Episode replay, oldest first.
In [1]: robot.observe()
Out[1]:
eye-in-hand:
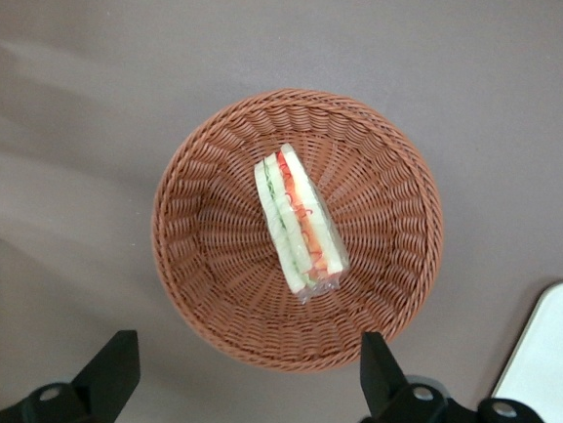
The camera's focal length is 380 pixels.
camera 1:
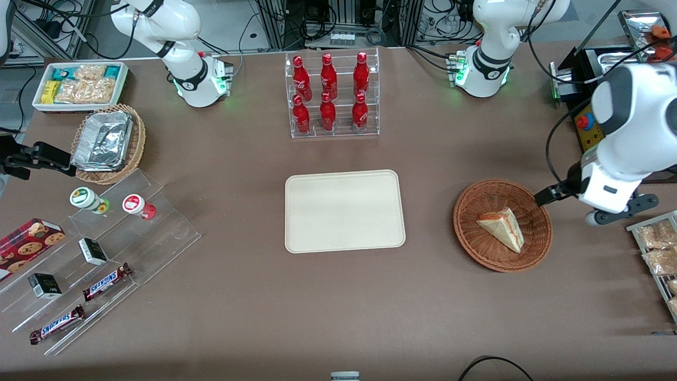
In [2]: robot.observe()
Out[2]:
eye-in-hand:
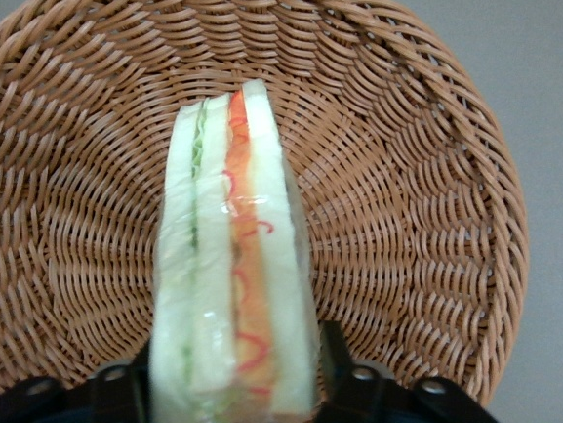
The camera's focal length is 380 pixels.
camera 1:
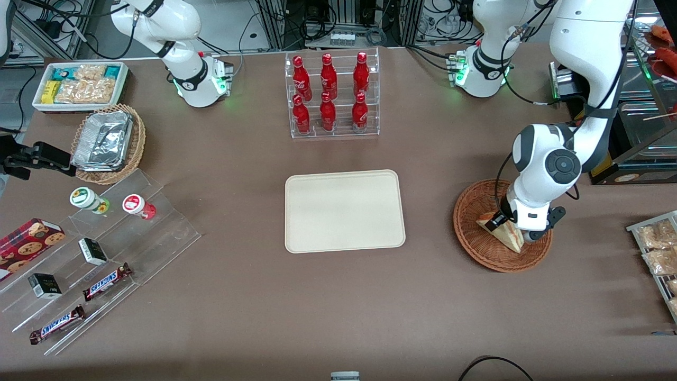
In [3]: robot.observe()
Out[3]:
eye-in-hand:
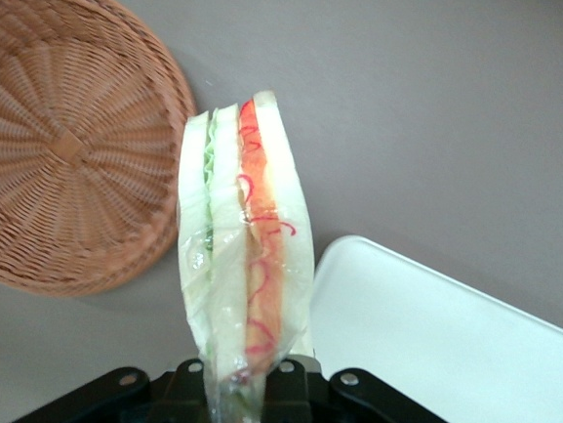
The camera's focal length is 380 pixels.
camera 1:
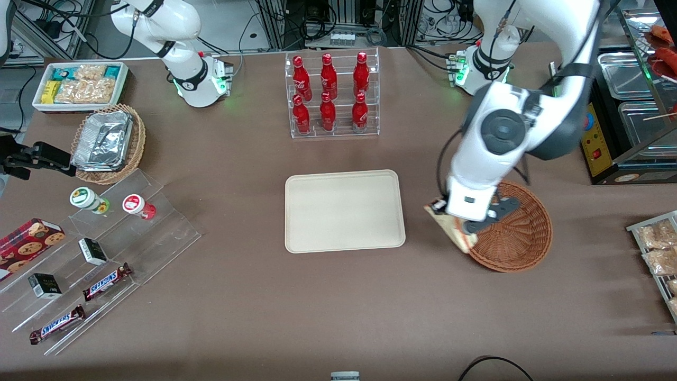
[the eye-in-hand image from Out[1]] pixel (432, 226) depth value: 0.364 m
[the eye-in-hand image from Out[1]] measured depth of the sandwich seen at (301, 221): 0.333 m
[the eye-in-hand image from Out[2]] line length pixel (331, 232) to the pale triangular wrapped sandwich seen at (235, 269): 0.096 m
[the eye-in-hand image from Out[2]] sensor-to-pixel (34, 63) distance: 0.175 m
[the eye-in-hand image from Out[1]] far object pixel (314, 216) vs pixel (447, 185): pixel (447, 185)
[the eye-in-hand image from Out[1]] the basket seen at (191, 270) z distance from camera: 0.420 m
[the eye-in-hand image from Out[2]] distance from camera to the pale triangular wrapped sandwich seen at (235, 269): 0.129 m
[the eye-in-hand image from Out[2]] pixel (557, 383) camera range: 0.243 m
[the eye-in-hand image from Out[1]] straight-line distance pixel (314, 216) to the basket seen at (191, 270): 0.168 m
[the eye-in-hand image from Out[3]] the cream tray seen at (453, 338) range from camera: 0.424 m
